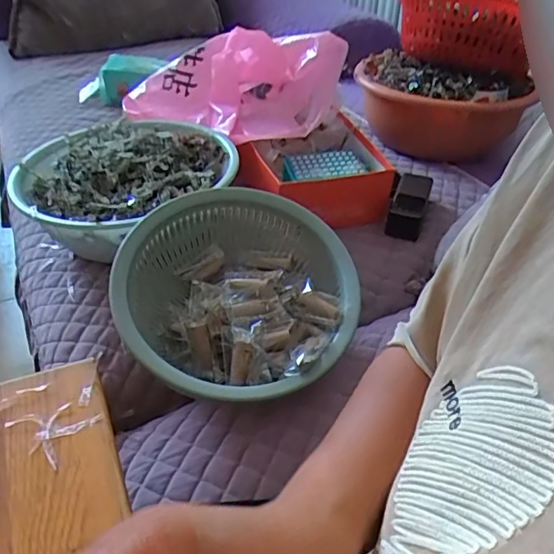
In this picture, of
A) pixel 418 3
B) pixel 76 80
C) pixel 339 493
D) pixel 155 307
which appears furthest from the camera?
pixel 76 80

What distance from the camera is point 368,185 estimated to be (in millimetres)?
816

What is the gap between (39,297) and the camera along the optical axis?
30.65 inches

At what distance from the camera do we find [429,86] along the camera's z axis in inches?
37.80

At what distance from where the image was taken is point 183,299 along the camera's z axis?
0.701 meters

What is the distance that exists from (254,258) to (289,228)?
0.213 ft

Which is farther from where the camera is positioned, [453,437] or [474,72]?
[474,72]

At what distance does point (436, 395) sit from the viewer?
274mm

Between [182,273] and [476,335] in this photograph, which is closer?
[476,335]

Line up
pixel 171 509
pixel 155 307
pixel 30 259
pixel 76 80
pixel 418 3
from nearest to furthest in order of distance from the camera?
pixel 171 509 → pixel 155 307 → pixel 30 259 → pixel 418 3 → pixel 76 80

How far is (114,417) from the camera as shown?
64.2 centimetres

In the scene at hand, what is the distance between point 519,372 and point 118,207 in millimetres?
618

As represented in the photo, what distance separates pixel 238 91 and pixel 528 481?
88.3 centimetres

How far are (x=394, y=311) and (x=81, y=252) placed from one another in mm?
445

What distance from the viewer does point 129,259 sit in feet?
2.088

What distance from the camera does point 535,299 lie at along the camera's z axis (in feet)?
0.789

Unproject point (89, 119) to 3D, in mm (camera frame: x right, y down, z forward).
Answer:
(-403, -338, 1164)

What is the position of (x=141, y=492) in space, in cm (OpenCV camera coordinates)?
(-14.2, 22.7, 56.9)

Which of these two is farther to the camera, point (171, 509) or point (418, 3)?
point (418, 3)

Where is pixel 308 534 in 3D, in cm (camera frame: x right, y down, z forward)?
(1.4, 11.5, 24.1)

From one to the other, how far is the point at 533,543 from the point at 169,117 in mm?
889

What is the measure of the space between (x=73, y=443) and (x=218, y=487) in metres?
0.162

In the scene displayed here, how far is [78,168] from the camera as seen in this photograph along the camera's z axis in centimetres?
79.1
